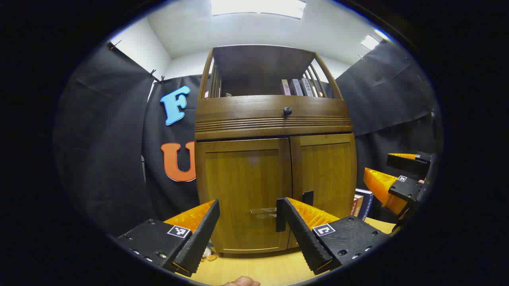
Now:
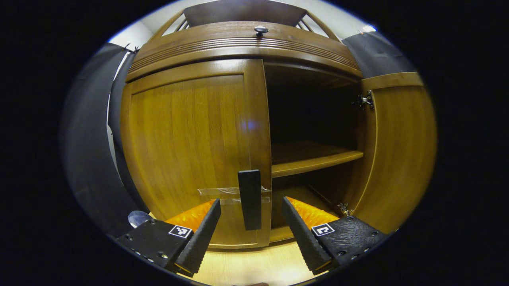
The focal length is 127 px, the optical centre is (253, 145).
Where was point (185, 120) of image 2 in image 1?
[247, 174]
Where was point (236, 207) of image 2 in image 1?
[271, 221]
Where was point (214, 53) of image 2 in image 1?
[261, 134]
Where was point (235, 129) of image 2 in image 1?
[274, 179]
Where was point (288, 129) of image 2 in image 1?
hidden
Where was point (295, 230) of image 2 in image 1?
on the gripper
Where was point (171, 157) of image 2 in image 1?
[236, 194]
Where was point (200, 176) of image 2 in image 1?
[252, 204]
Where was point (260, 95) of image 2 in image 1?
[287, 160]
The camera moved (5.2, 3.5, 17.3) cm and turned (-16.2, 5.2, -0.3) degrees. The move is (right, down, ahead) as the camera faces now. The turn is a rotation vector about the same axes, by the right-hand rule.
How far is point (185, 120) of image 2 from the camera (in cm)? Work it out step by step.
In image 1: (247, 174)
Lens distortion: too large to triangulate
Depth by eye ≈ 16.4 cm
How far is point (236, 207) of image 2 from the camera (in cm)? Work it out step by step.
In image 1: (271, 221)
Lens distortion: too large to triangulate
Depth by eye ≈ 20.0 cm
